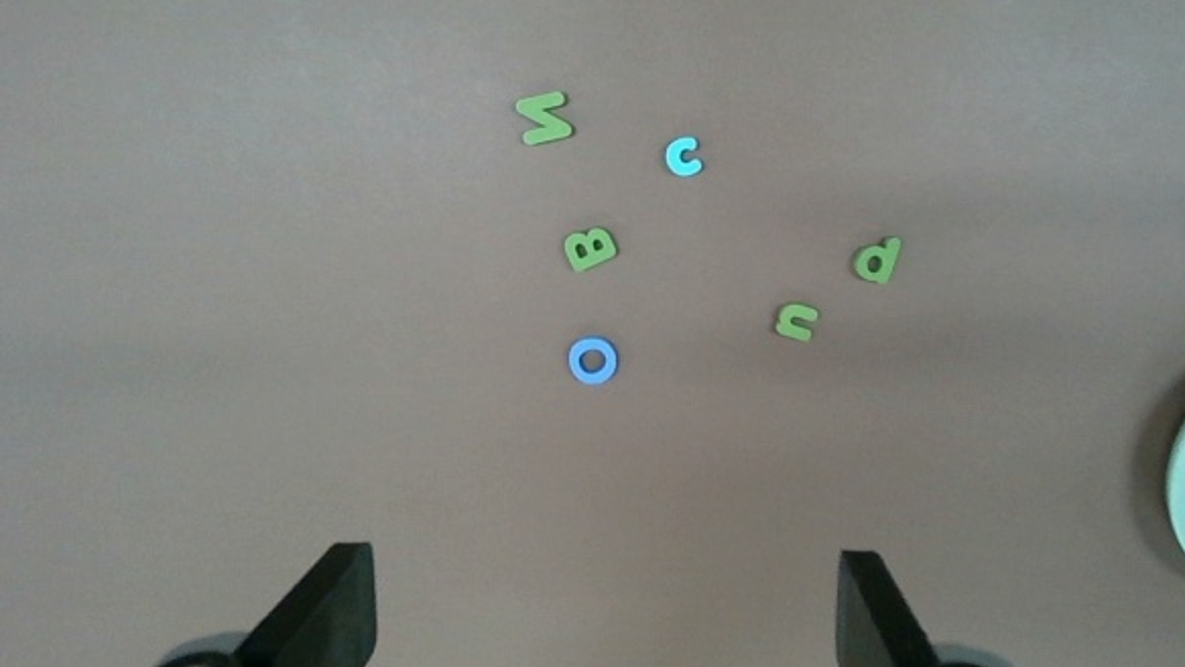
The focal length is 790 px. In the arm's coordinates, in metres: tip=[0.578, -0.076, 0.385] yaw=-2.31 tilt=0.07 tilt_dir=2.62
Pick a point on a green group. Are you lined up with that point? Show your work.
Green group: pixel (582, 253)
Spot straight below the gripper: (633, 296)
Error right in the image ~ -0.034 m
Error up in the image ~ 0.031 m
Image right, in the arm's axes = (cos(yaw), sin(yaw)) = (cos(-2.31), sin(-2.31)) = (-0.674, -0.739)
Image up, in the arm's axes = (-sin(yaw), cos(yaw)) = (0.739, -0.674)
Move = error right * image right + error up * image up = -0.034 * (-0.674, -0.739) + 0.031 * (0.739, -0.674) = (0.046, 0.004) m
New position = tip + move = (0.578, -0.076) + (0.046, 0.004) = (0.624, -0.072) m
Distance to move = sqrt(0.046**2 + 0.004**2) = 0.046 m
Lined up (within 0.02 m)? 0.046 >= 0.02, so no
